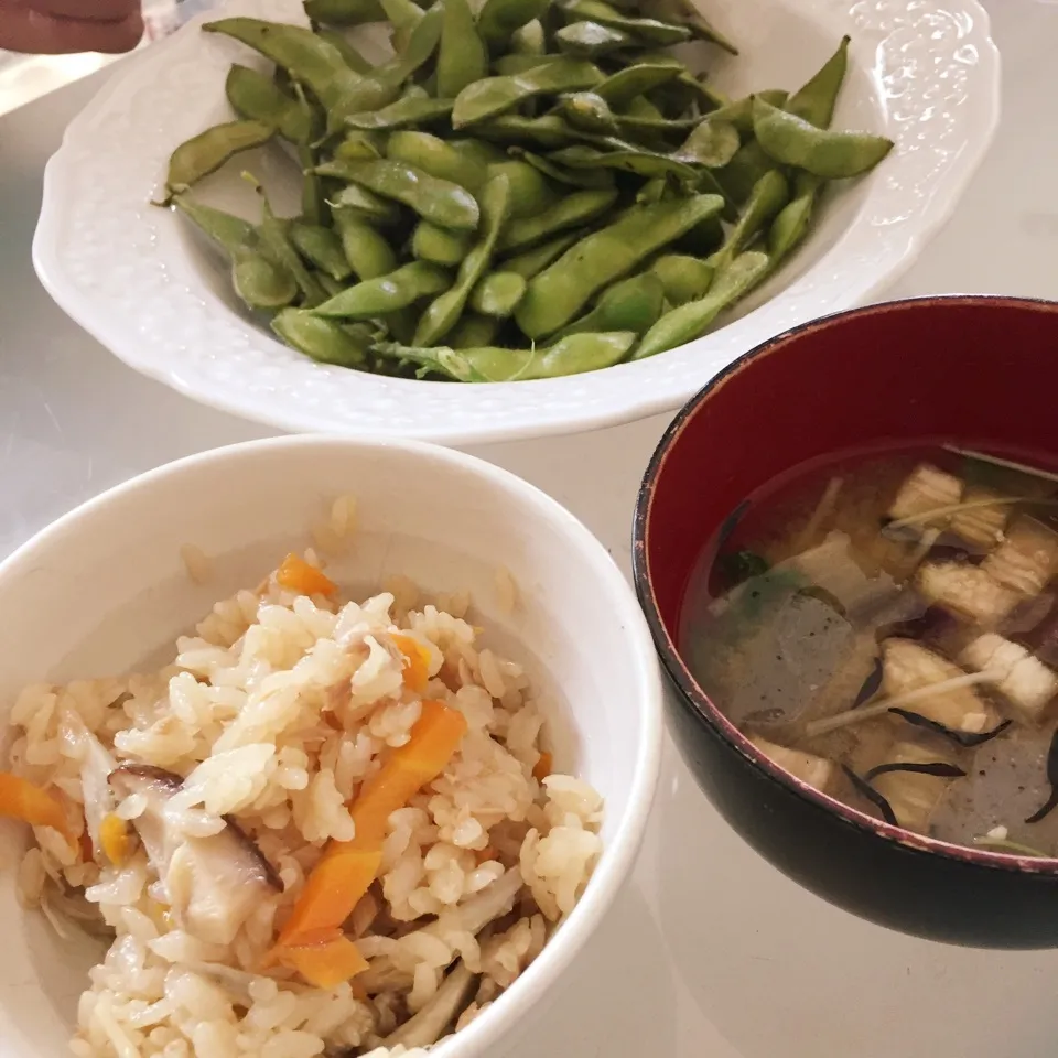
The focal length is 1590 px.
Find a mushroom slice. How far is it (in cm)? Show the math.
Pixel: (198, 862)
Edges: (123, 765), (245, 919)
Size in pixels = sqrt((245 - 123)**2 + (919 - 765)**2) = 196 px
Physical size ~ 3.3 cm
Distance = focal length * physical size / size in pixels = 1590 * 3.3 / 196 = 26.8 cm
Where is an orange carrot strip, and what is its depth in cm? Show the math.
Pixel: (371, 822)
Edges: (288, 946), (449, 708)
Size in pixels = sqrt((449 - 288)**2 + (946 - 708)**2) = 287 px
Physical size ~ 5.1 cm
Distance = focal length * physical size / size in pixels = 1590 * 5.1 / 287 = 28.3 cm
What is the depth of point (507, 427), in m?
0.375
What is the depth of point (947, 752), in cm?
30.6
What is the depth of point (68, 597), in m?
0.301
